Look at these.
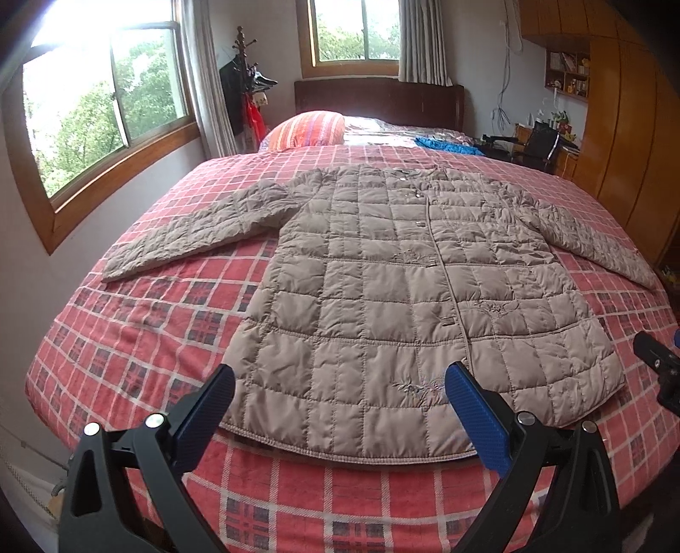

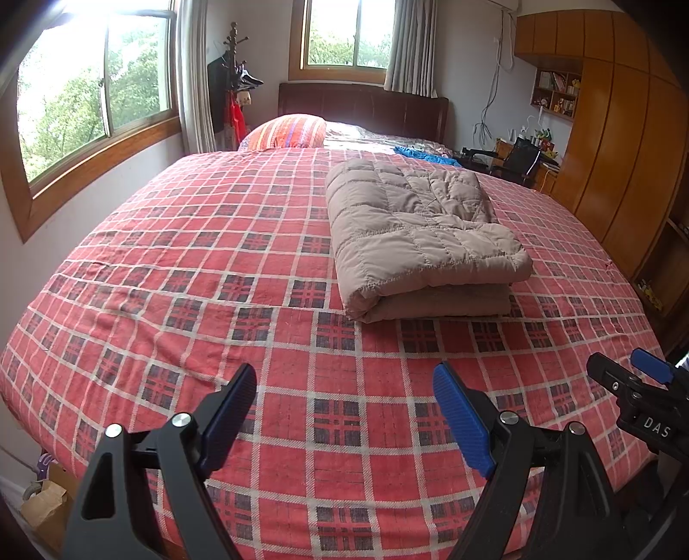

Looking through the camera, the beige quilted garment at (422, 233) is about 11.1 in away.
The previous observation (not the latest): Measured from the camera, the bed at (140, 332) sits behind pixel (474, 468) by 4.9 in.
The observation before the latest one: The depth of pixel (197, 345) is 11.3 in.
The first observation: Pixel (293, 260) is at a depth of 13.7 in.
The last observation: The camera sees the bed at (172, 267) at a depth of 14.0 in.
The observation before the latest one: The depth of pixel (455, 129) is 87.8 in.
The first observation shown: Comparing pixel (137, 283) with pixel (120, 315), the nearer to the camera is pixel (120, 315).
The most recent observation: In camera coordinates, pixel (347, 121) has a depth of 94.6 in.
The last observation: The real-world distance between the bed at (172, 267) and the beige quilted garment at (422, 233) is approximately 14.4 in.
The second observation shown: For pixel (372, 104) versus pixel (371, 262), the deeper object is pixel (372, 104).
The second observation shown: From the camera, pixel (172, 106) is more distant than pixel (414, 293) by 43.5 in.
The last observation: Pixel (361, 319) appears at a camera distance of 11.7 in.
